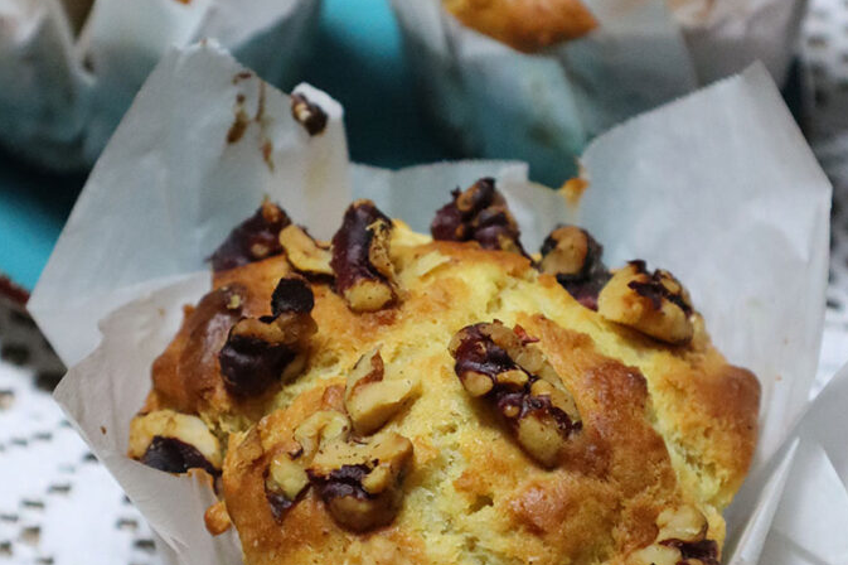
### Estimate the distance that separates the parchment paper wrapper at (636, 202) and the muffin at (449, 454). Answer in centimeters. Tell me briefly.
About 6.5 cm apart.

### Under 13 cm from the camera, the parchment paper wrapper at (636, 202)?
no

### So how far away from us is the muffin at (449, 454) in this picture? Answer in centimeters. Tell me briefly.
26.7 cm, roughly.

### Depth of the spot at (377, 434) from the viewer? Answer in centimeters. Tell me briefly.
Roughly 26.7 cm.

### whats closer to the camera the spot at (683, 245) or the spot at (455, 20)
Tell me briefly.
The spot at (683, 245) is closer.

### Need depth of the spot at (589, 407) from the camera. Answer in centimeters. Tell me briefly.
Around 27.2 cm.

